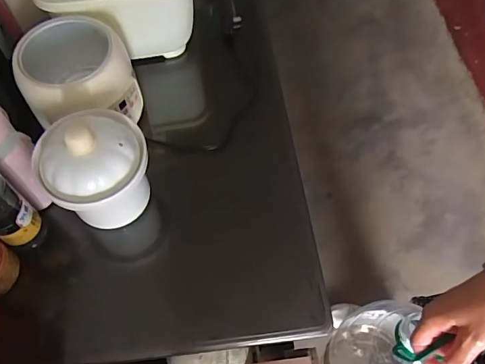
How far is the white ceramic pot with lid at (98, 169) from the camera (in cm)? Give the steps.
Edge pixels: (97, 109), (97, 229)
True size ≈ 15.9 cm
Size in the image = 229 - 109 = 120 px
Focal length ≈ 400 px
Distance from the camera = focal length * true size / size in the image = 400 * 15.9 / 120 = 53.0 cm
